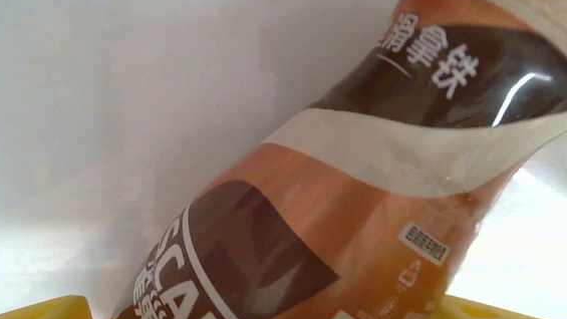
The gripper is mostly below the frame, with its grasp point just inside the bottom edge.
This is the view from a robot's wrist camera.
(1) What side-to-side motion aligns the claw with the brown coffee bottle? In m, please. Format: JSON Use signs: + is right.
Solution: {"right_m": 0.012}
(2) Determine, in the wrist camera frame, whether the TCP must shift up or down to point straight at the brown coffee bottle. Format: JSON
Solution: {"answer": "up"}
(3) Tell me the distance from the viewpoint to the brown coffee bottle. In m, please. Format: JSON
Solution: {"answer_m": 0.068}
